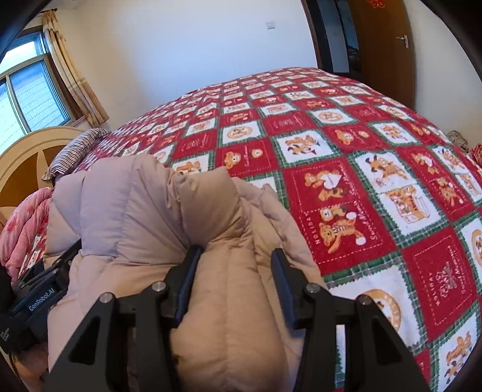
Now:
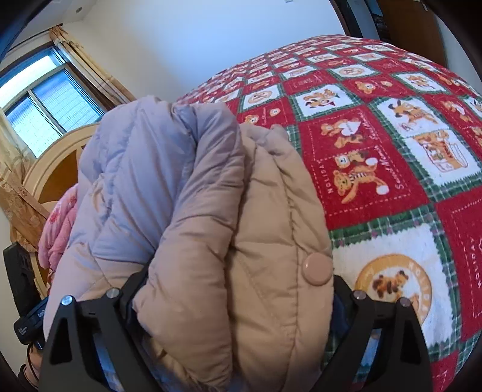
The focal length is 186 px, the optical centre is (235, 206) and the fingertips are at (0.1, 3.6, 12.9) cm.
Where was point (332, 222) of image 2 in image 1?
[322, 269]
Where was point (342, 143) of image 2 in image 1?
[325, 196]
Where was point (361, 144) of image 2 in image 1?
[342, 199]
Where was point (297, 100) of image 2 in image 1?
[279, 143]
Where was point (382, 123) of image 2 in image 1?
[360, 177]
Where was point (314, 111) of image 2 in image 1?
[297, 158]
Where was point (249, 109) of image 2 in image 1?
[229, 145]
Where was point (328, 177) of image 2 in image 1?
[315, 229]
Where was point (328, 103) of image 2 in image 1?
[310, 151]
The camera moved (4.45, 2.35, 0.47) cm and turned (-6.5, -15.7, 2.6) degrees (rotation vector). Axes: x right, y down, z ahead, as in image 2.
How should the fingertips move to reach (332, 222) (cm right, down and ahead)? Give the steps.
Match in image 1: (322, 269)
Lens distortion: large, but it mostly cancels out here
Corrected for the turn = (322, 269) rotated by (6.5, 15.7, -2.6) degrees = (394, 250)
Parallax in x = 394 - 332 = 62 px
Pixels from centre = 394 - 235 = 159 px
Depth = (focal length * move right - pixels from centre * move ahead) / parallax = (186 * 4.45 - 159 * 0.47) / 62 = (827.7 - 74.73) / 62 = 752.97 / 62 = 12.1 cm
Right of the camera: about 7.1 cm
Down from the camera: about 1.1 cm
From the fingertips = (right, down, depth) - fingertips = (7.1, 1.1, 12.1) - (0.1, 3.6, 12.9) = (7.0, -2.5, -0.8) cm
Would closing now pinch that exact spot? no
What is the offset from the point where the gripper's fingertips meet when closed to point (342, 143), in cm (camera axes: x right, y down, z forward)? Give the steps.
Match in image 1: (325, 196)
Lens distortion: too large to triangulate
Depth by eye: about 14.6 cm
Right of the camera: about 10.1 cm
Down from the camera: about -5.9 cm
From the fingertips = (right, down, depth) - fingertips = (10.1, -5.9, 14.6) - (0.1, 3.6, 12.9) = (10.0, -9.5, 1.7) cm
Would closing now pinch that exact spot? no
